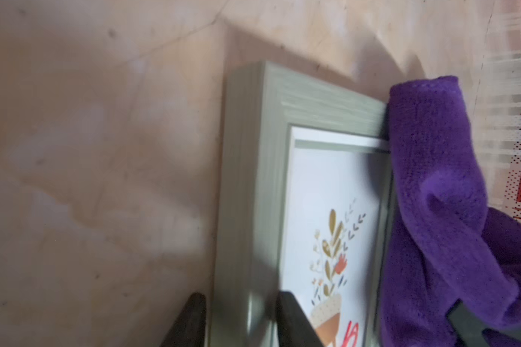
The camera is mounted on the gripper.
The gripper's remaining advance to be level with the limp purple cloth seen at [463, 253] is 2.6cm.
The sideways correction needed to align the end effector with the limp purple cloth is 10.8cm to the right.
